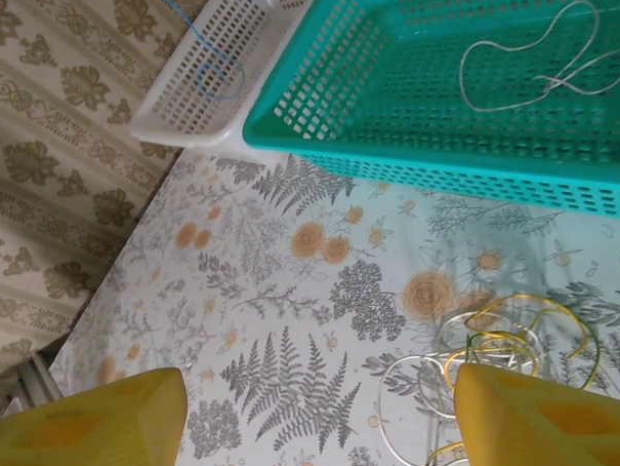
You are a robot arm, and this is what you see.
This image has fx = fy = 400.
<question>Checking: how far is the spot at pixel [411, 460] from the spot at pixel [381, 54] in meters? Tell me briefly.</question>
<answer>Roughly 0.412 m in a straight line.</answer>
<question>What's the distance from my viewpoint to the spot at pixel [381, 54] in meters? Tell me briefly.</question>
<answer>0.464 m.</answer>
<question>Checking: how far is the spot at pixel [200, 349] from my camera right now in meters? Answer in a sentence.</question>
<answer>It's about 0.437 m away.</answer>
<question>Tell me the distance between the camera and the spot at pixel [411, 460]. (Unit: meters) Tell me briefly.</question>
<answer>Approximately 0.271 m.</answer>
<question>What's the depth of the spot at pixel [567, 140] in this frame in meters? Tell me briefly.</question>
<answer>Somewhere near 0.305 m.</answer>
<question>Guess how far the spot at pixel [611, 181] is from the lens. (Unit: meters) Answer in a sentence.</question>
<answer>That's 0.180 m.</answer>
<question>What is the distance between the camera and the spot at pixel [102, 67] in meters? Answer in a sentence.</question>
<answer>I'd estimate 0.633 m.</answer>
